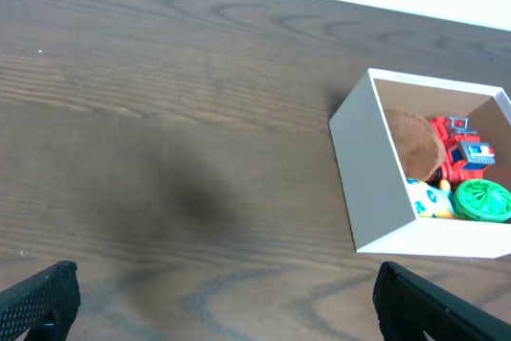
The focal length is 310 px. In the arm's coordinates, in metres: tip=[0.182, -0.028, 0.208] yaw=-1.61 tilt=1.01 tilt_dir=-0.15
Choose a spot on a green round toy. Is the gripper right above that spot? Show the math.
Green round toy: pixel (484, 202)
Going straight down, the gripper lands at: (175, 330)
Error right in the image ≈ 0.310 m
Error up in the image ≈ 0.121 m
Image right, in the arm's axes = (cos(yaw), sin(yaw)) = (cos(-1.61), sin(-1.61)) = (-0.039, -0.999)
Image up, in the arm's axes = (-sin(yaw), cos(yaw)) = (0.999, -0.039)
Move = error right · image right + error up · image up = 0.310 · (-0.039, -0.999) + 0.121 · (0.999, -0.039) = (0.109, -0.314) m
New position = tip + move = (0.182, -0.028) + (0.109, -0.314) = (0.291, -0.342) m
Distance to move = √(0.109² + (-0.314)²) = 0.332 m
Lined up (within 0.02 m)? 0.332 ≥ 0.02, so no
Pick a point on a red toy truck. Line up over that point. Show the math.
Red toy truck: pixel (470, 153)
Going straight down, the gripper lands at: (175, 330)
Error right in the image ≈ 0.323 m
Error up in the image ≈ 0.185 m
Image right, in the arm's axes = (cos(yaw), sin(yaw)) = (cos(-1.61), sin(-1.61)) = (-0.039, -0.999)
Image up, in the arm's axes = (-sin(yaw), cos(yaw)) = (0.999, -0.039)
Move = error right · image right + error up · image up = 0.323 · (-0.039, -0.999) + 0.185 · (0.999, -0.039) = (0.172, -0.330) m
New position = tip + move = (0.182, -0.028) + (0.172, -0.330) = (0.354, -0.358) m
Distance to move = √(0.172² + (-0.330)²) = 0.372 m
Already lined up (within 0.02 m)? 0.372 ≥ 0.02, so no
